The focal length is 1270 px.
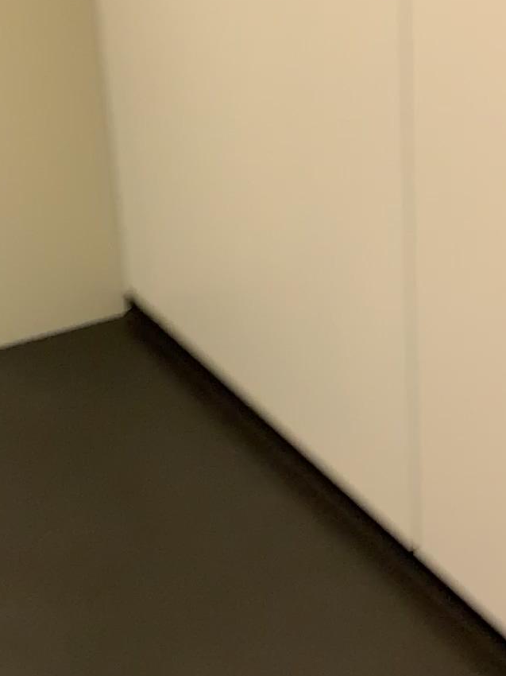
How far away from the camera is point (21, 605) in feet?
7.60

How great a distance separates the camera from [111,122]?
315cm

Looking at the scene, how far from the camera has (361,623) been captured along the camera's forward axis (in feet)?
7.32

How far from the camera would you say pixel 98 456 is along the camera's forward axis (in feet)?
9.06

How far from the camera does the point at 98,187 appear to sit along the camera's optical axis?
3266 mm

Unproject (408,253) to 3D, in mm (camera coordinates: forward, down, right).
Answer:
(2065, -138, 254)

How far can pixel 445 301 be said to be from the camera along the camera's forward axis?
2.00m

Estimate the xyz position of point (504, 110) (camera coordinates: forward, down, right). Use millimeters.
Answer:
(1733, -313, 348)

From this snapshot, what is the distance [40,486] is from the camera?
266cm

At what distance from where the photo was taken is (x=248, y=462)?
272cm

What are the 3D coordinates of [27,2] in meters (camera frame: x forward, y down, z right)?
(2.96, -0.80, -0.54)

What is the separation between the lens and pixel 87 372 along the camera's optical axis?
3121mm
